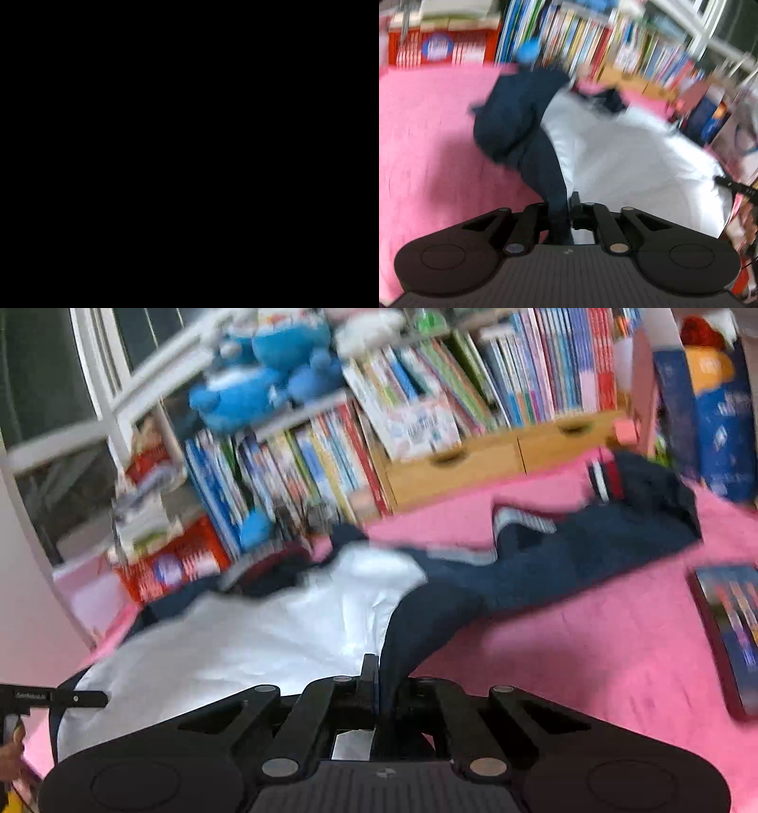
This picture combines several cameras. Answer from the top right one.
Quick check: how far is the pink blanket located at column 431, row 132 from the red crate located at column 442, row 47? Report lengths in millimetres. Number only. 304
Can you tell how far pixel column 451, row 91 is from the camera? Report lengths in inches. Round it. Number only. 12
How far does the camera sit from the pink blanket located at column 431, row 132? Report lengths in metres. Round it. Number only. 0.21
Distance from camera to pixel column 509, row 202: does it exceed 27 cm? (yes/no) No
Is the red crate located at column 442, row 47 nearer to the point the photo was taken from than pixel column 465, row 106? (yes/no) No
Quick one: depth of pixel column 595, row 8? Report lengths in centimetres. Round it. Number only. 42
